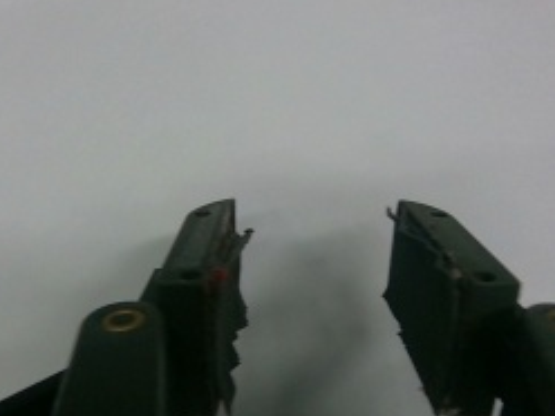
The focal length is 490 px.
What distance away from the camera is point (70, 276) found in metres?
0.122

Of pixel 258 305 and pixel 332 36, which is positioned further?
pixel 332 36

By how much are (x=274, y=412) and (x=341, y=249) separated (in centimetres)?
4.4

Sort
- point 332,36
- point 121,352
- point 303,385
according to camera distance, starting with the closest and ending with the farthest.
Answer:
point 121,352
point 303,385
point 332,36

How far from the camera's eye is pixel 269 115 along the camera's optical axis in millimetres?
150

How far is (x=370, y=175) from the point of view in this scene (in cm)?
13.8

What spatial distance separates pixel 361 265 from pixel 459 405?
5.2cm

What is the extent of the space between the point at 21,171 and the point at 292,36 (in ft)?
0.317

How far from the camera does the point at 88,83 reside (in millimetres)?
157

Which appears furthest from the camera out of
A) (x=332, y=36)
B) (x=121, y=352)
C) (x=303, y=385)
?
(x=332, y=36)

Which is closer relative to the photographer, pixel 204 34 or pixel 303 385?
pixel 303 385

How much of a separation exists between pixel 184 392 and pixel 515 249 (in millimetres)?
95

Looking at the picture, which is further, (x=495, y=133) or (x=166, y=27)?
(x=166, y=27)

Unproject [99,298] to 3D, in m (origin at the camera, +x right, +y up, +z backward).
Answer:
(-0.044, -0.023, -0.119)

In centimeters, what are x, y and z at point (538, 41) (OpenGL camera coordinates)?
(8.9, 5.7, -16.8)

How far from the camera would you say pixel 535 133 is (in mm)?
147

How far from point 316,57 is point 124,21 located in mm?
70

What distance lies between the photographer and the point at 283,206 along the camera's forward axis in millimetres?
133

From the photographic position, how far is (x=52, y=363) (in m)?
0.111

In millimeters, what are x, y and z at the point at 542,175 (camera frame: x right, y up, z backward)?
(75, 9, -139)

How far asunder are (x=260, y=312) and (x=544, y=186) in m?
0.087

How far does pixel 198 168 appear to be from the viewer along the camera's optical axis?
139 millimetres

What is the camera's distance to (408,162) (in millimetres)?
141
